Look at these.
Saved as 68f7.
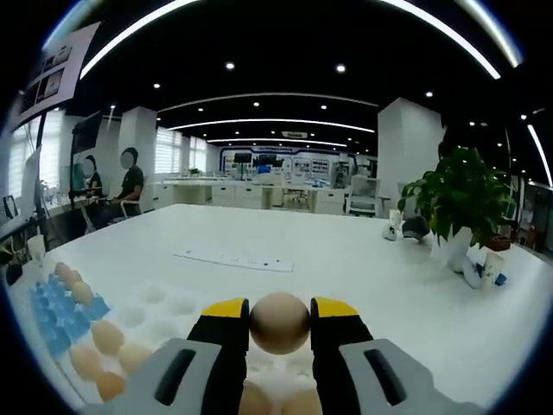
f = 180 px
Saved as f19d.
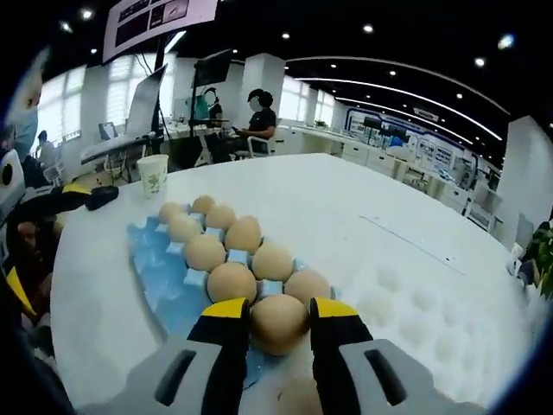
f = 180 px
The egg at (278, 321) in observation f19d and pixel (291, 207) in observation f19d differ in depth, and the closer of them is the egg at (278, 321) in observation f19d.
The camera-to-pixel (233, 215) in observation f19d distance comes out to 0.21 m.
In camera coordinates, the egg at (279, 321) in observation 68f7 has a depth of 0.09 m.
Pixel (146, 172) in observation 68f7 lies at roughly 3.53 m from the camera.
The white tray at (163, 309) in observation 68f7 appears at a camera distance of 0.18 m.
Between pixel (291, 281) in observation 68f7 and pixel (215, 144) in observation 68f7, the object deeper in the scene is pixel (215, 144) in observation 68f7.
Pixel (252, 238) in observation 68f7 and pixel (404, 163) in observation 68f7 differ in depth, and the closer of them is pixel (252, 238) in observation 68f7.
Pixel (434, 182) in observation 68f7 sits 0.37 m from the camera.
